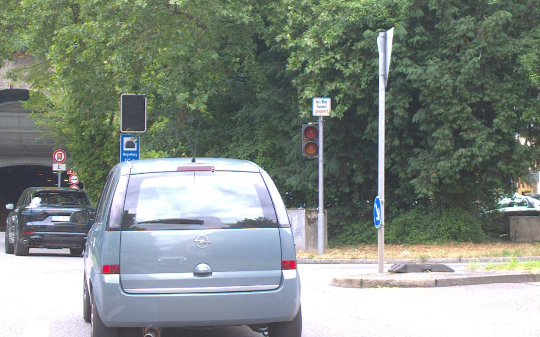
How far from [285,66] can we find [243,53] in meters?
1.10

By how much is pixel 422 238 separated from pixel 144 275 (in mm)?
21867

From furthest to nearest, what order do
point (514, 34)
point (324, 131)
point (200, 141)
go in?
point (200, 141)
point (324, 131)
point (514, 34)

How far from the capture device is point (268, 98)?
31214mm

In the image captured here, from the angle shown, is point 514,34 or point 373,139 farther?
point 373,139

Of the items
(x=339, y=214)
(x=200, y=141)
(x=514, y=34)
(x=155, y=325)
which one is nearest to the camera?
(x=155, y=325)

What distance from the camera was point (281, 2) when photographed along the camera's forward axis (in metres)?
35.1

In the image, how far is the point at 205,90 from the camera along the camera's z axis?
34.4m

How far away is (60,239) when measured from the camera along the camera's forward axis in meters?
28.5

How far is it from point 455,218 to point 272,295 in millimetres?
21286

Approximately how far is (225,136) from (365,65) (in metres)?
6.62

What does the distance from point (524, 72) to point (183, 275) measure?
2128cm

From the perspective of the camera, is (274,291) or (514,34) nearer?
(274,291)

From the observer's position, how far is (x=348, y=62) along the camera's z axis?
2946cm

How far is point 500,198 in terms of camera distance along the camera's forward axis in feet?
112

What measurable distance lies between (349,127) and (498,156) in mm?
3962

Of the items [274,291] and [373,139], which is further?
[373,139]

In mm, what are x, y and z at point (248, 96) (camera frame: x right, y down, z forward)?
(-555, -1901, 33487)

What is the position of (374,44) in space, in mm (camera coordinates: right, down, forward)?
(2319, -2738, 28223)

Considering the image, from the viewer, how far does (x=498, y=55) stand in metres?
27.2

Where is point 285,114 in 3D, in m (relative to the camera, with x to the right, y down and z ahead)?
(0.38, -1.34, 31.78)

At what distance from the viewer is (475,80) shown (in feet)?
89.2

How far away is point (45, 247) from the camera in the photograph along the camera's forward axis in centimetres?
2904
